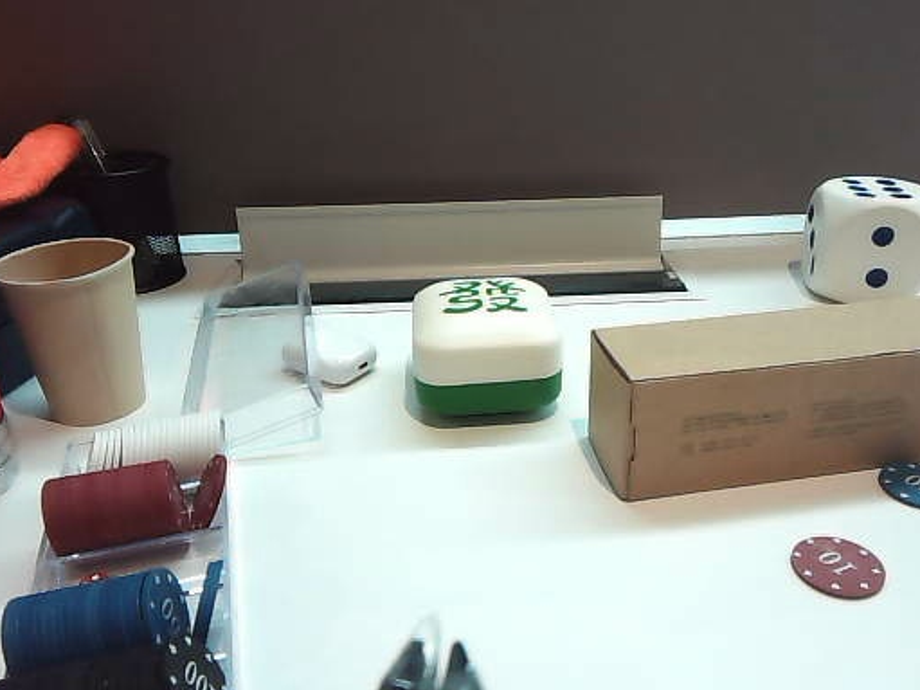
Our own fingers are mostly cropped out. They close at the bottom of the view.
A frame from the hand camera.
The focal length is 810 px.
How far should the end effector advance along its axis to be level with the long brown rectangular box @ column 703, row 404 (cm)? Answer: 26.5cm
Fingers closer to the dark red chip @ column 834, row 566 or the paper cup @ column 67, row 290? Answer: The dark red chip
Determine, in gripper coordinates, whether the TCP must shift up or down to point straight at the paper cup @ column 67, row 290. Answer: Down
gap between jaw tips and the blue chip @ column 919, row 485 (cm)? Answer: 38.2cm
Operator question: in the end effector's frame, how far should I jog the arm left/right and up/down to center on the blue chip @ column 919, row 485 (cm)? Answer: Right by 21.0cm, then down by 18.0cm
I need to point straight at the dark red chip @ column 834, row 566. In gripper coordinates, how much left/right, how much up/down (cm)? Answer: Right by 14.8cm, then down by 17.7cm
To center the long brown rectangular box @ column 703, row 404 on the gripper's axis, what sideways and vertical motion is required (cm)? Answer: Right by 9.8cm, then down by 13.3cm
